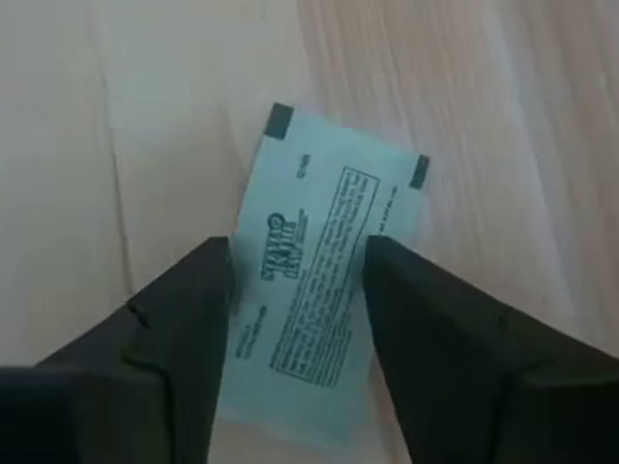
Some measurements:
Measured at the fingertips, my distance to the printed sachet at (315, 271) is 1.6 centimeters.
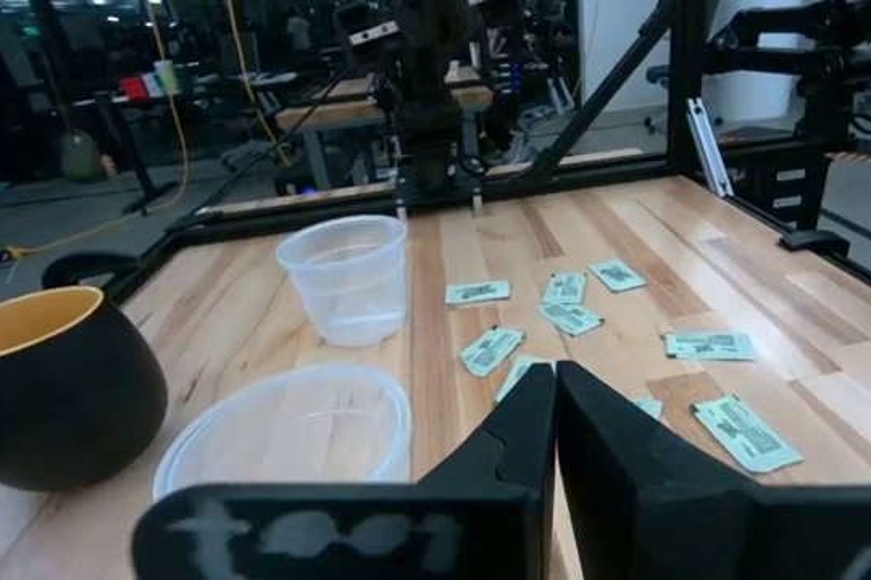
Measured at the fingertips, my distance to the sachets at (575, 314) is 35.4 centimeters.
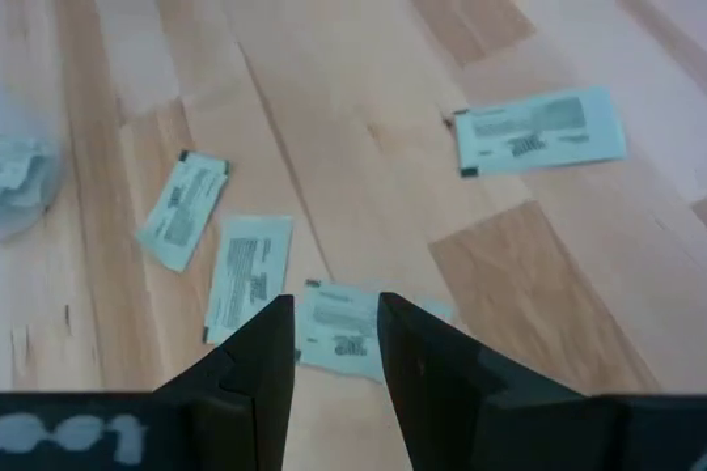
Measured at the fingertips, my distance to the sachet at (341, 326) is 6.9 centimeters.
